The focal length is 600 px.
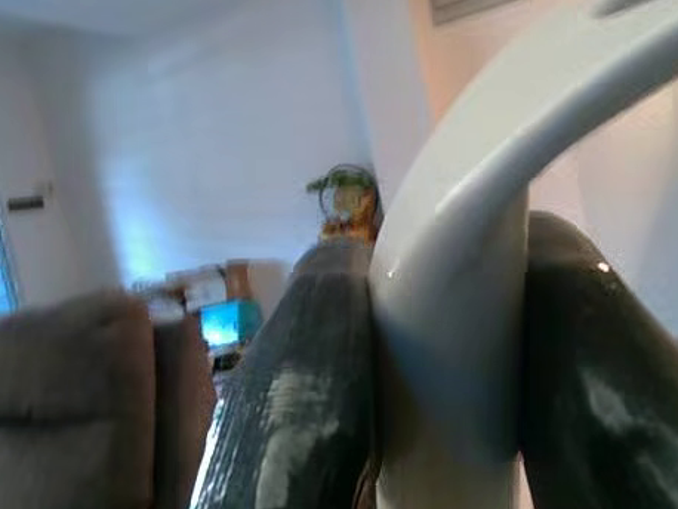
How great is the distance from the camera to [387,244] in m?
0.07

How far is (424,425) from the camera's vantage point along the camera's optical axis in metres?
0.07

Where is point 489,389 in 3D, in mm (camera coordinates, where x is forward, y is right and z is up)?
(72, 18, -16)

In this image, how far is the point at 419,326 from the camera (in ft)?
0.22

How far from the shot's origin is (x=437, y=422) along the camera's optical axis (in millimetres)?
74

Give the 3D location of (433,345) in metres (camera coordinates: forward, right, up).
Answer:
(0.068, 0.011, -0.010)

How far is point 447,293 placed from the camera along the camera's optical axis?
65 mm

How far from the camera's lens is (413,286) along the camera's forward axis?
0.07m

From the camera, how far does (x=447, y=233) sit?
0.204ft

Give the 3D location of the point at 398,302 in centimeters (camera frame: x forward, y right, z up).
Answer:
(6.8, 0.7, -0.5)

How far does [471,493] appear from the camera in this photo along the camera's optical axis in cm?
8.0

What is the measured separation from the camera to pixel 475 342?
2.68 inches
